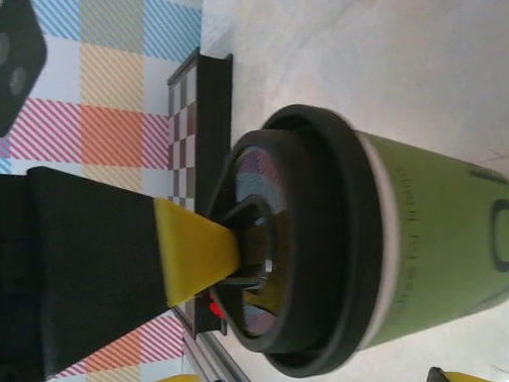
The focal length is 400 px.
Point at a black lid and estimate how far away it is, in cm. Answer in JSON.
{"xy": [315, 182], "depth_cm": 10.6}
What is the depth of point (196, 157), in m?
0.48
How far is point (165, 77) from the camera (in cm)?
63.9
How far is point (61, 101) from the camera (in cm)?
57.1
